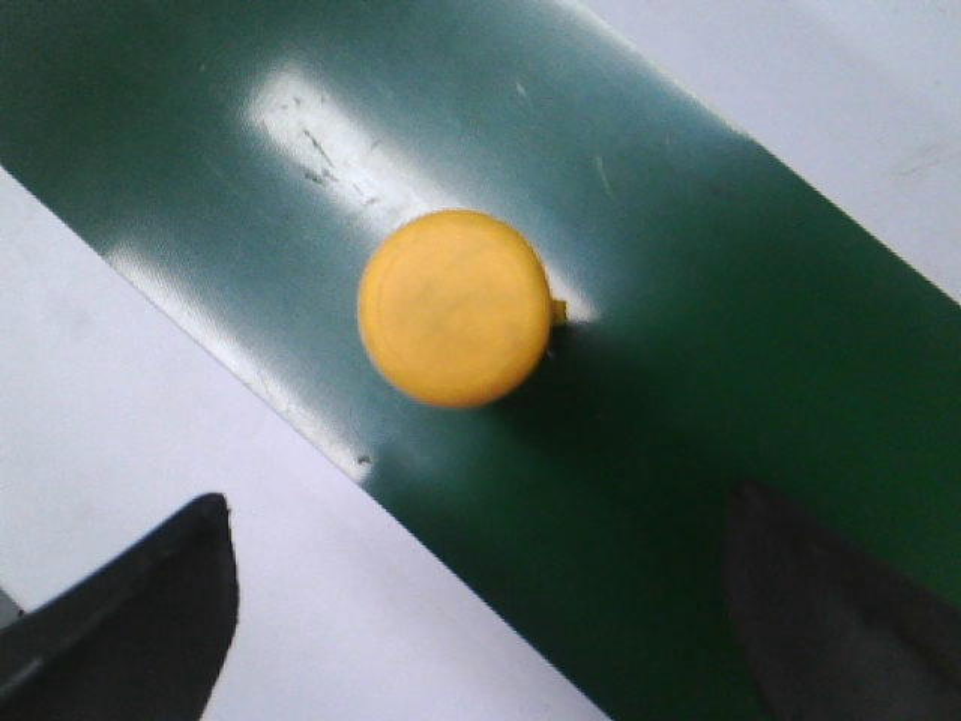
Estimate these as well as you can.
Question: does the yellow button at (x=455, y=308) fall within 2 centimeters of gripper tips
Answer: no

